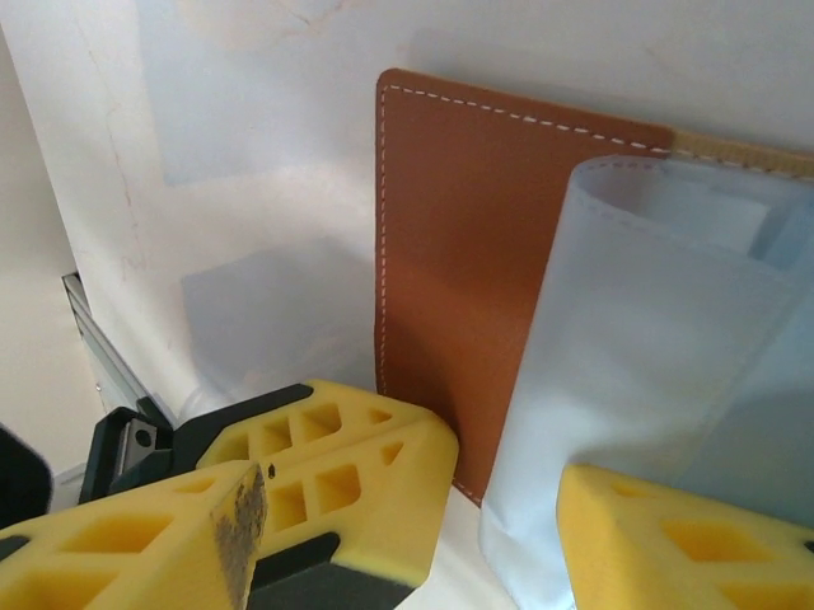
Q: quick check: the sleeve located at (636, 381) left or right of the tool tip
Reply in plain English.
A: With the gripper as reference, the sleeve located at (636, 381) sits to the right.
